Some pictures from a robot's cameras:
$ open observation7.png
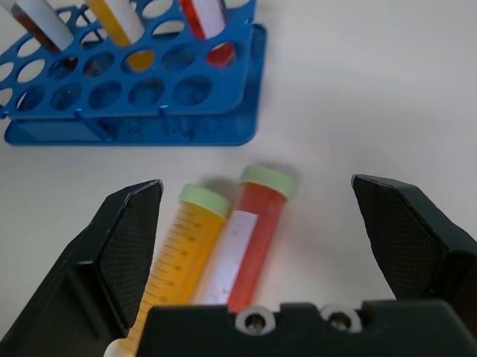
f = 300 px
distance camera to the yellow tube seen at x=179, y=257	18.2 cm
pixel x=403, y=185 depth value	7.9 cm
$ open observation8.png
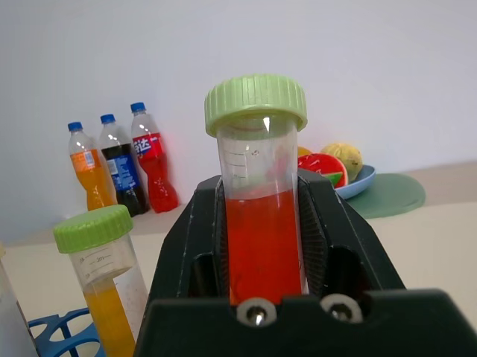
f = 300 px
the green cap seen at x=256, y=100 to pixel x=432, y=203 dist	40.2 cm
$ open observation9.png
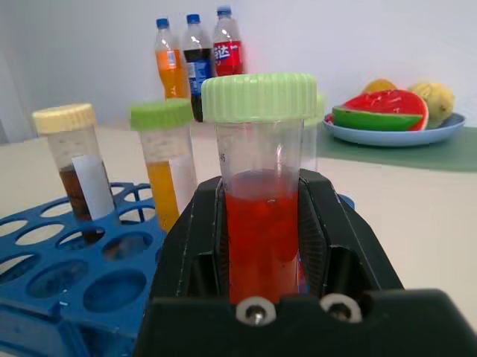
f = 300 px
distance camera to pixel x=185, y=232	7.1 cm
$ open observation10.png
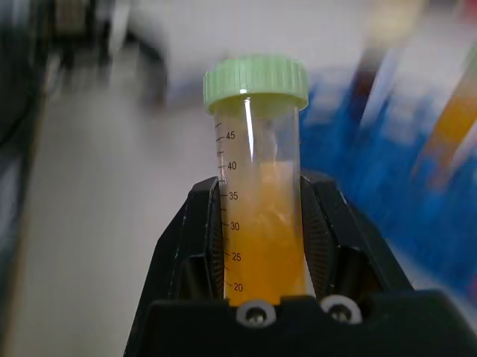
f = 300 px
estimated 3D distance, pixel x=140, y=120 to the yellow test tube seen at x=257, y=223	26.7 cm
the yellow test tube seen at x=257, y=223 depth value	8.9 cm
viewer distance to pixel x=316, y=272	8.0 cm
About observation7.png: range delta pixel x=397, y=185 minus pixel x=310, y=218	-11.1 cm
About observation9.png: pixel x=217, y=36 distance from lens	66.8 cm
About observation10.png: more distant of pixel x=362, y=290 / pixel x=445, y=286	Pixel x=445, y=286
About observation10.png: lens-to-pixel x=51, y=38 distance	21.9 cm
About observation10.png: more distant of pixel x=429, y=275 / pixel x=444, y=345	Pixel x=429, y=275
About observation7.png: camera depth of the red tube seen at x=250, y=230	17.3 cm
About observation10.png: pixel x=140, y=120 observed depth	32.0 cm
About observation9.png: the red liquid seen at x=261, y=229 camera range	8.6 cm
